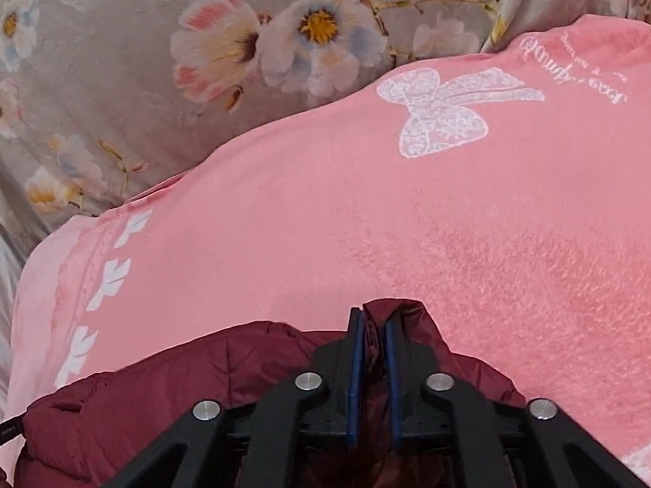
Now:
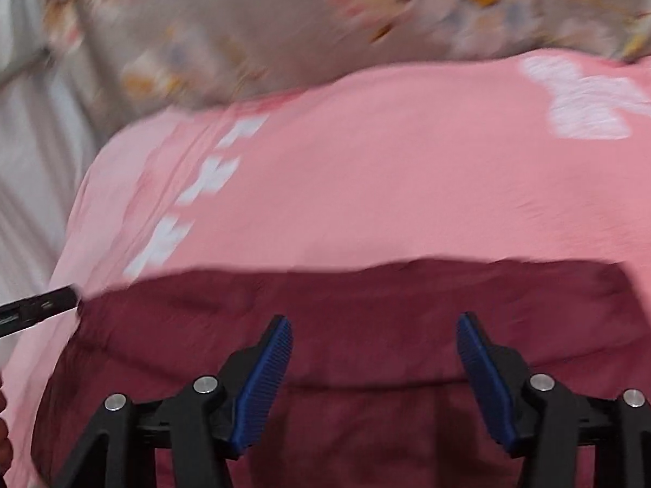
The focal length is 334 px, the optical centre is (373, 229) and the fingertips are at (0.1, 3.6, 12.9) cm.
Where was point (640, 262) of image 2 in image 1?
[498, 287]
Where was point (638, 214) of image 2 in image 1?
[497, 223]
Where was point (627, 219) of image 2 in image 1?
[482, 234]
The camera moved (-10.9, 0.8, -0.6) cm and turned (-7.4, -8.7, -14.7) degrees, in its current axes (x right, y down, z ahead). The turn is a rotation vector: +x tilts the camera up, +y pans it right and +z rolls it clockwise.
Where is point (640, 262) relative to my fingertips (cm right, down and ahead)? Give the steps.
In image 1: (498, 287)
Lens distortion: too large to triangulate
Depth ≈ 20.1 cm
Right of the camera ≈ 21.3 cm
Down from the camera ≈ 2.6 cm
From the fingertips = (right, down, depth) - fingertips = (21.3, 2.6, 20.1) - (0.1, 3.6, 12.9) = (21.2, -1.0, 7.2) cm
Between the fingers? no
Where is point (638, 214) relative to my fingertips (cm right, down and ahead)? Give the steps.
In image 1: (497, 223)
Lens distortion: too large to triangulate
Depth ≈ 23.3 cm
Right of the camera ≈ 24.3 cm
Down from the camera ≈ -1.4 cm
From the fingertips = (right, down, depth) - fingertips = (24.3, -1.4, 23.3) - (0.1, 3.6, 12.9) = (24.2, -5.0, 10.4) cm
Between the fingers? no
